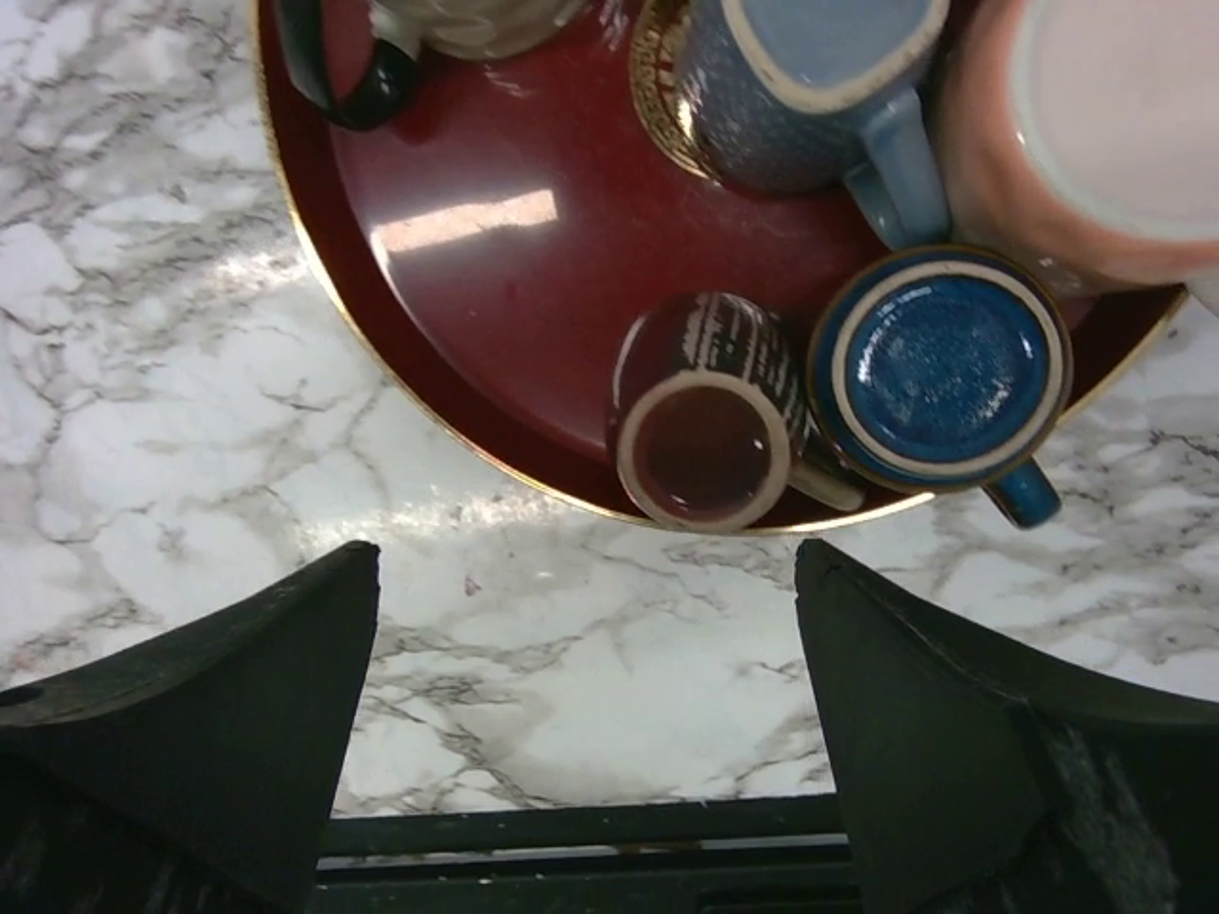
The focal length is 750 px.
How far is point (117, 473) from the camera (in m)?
0.31
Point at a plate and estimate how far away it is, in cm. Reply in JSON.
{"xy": [488, 237], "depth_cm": 26.0}
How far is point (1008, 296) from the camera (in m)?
0.17
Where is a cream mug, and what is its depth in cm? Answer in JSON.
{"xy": [1077, 119], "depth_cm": 14.9}
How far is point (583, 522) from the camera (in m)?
0.29
